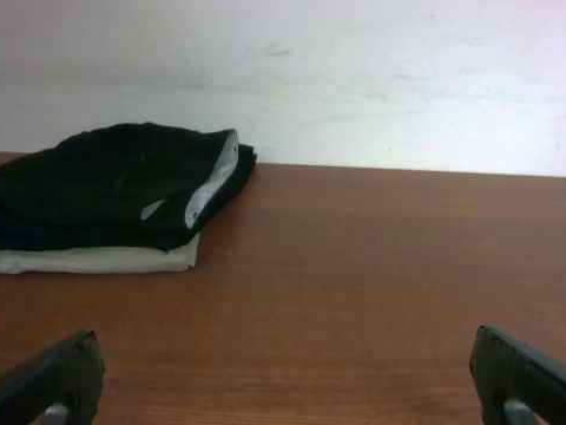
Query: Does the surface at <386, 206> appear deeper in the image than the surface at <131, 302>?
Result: yes
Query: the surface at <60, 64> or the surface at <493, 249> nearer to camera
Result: The surface at <60, 64> and the surface at <493, 249> differ in depth, and the closer of them is the surface at <493, 249>.
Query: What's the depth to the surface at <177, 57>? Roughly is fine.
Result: The z-distance from the camera to the surface at <177, 57> is 0.55 metres.
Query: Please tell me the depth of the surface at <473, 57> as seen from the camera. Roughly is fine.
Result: Seen from the camera, the surface at <473, 57> lies at a depth of 0.53 metres.
